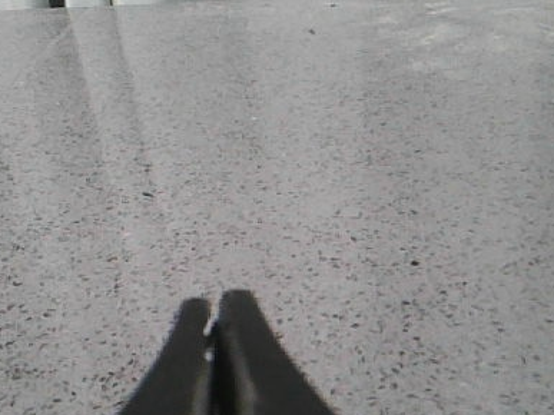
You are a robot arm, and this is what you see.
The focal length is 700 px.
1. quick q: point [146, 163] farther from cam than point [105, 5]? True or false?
False.
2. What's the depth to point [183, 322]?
103 mm.
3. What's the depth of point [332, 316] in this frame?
250 mm.
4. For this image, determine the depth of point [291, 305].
256 mm.
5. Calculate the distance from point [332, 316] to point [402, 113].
181 mm.
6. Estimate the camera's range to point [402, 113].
399 mm.
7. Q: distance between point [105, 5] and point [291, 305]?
474 mm.
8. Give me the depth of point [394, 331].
243 mm.
